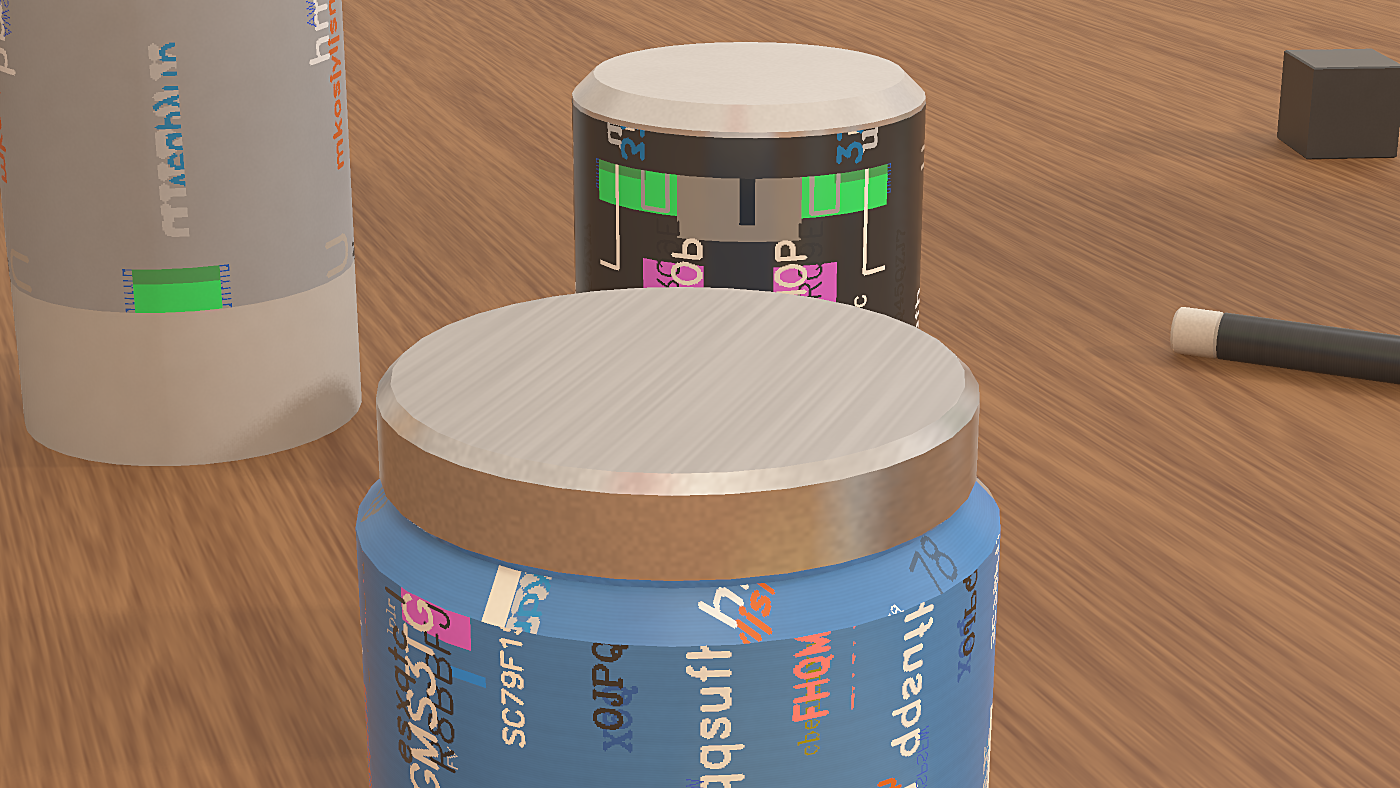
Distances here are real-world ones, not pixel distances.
**Question:** What's the length of the vector from the spot at (x=1197, y=420) to the spot at (x=833, y=100)? Tell me briefly.
**Answer:** That's roughly 235mm.

**Question:** What's the camera depth reading for the spot at (x=276, y=599)? Tell me briefly.
**Answer:** Roughly 503mm from the viewpoint.

**Question:** Looking at this photo, what's the depth of the jar near (x=678, y=550)? Tell me briefly.
**Answer:** Close to 276mm.

**Question:** Camera-to-block near (x=1340, y=104) range? Tell me briefly.
**Answer:** 876mm or so.

